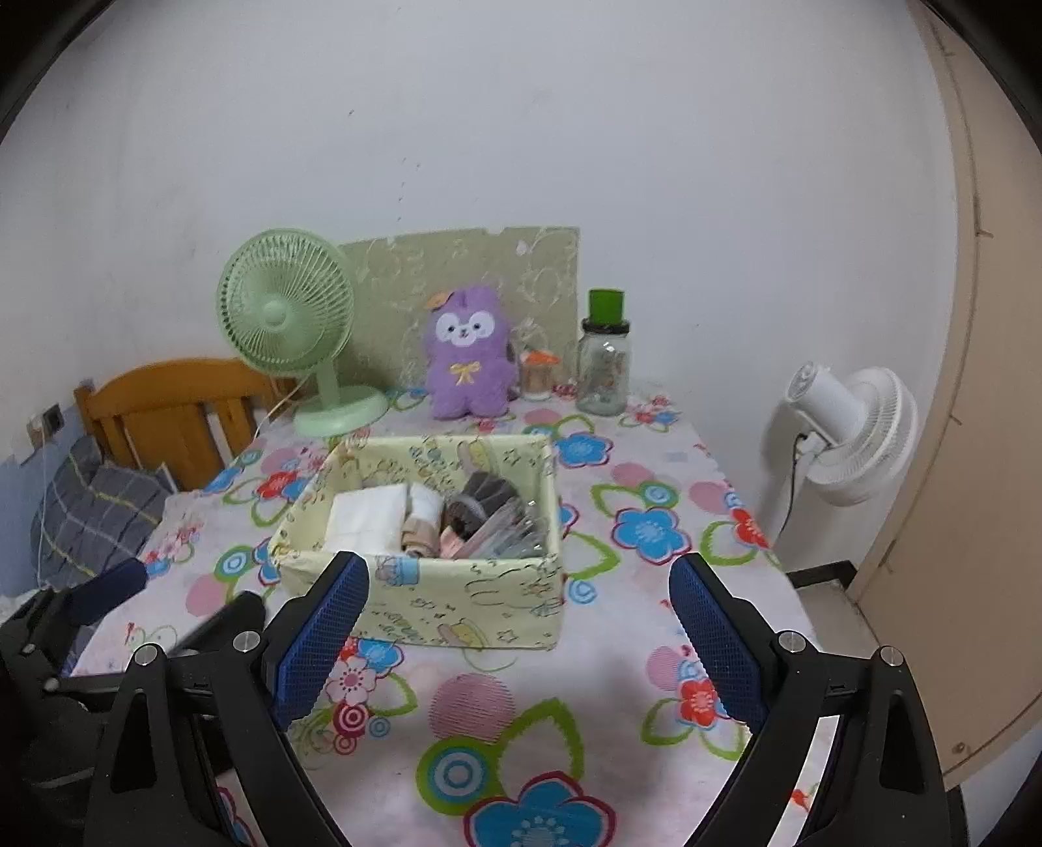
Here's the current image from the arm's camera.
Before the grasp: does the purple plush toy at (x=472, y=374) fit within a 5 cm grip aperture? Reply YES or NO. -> NO
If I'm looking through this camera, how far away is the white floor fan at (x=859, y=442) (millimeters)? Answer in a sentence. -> The z-distance from the camera to the white floor fan at (x=859, y=442) is 520 mm.
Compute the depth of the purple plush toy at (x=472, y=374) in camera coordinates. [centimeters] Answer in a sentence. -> The depth of the purple plush toy at (x=472, y=374) is 58.3 cm.
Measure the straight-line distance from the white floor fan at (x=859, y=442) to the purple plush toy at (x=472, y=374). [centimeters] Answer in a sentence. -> A string stretched from the white floor fan at (x=859, y=442) to the purple plush toy at (x=472, y=374) would measure 68.1 cm.
